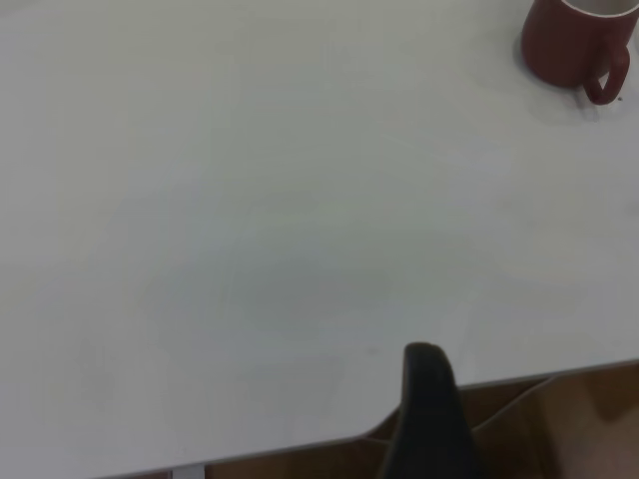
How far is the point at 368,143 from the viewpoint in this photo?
571mm

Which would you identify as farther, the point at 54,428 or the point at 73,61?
the point at 73,61

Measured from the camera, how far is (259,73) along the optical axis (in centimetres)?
60.6

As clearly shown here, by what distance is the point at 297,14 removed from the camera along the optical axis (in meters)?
0.638

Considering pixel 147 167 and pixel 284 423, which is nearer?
pixel 284 423

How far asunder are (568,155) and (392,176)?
163 mm

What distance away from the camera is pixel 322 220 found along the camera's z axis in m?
0.536

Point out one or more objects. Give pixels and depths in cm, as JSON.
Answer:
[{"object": "red cup", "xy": [574, 45], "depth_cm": 54.3}]

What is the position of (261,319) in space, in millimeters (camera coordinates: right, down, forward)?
(-53, 60, 498)

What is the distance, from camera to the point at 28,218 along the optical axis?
0.537 meters

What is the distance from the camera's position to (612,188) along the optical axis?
0.550 meters

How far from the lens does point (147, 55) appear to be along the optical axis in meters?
0.615

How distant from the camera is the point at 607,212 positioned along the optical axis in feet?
1.769

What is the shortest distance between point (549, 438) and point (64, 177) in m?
1.115

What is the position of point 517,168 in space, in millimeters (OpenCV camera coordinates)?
(174, -72, 559)

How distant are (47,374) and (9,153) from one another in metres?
0.217

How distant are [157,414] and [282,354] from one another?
10.3 centimetres

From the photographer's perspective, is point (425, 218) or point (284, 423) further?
point (425, 218)
